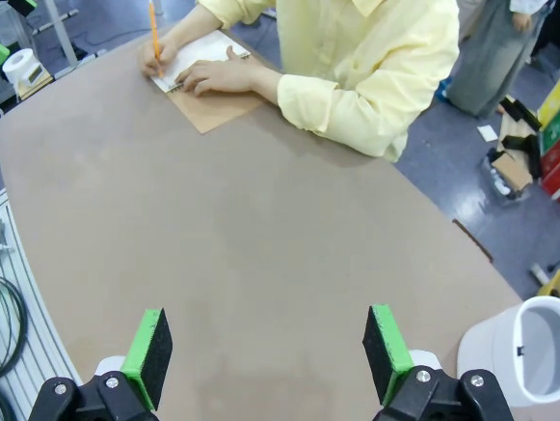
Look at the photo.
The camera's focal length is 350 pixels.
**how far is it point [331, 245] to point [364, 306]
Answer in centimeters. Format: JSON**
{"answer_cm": 10.2}

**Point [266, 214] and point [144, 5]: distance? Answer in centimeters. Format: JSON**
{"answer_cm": 280.2}

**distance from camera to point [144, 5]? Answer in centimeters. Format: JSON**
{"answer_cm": 243.0}

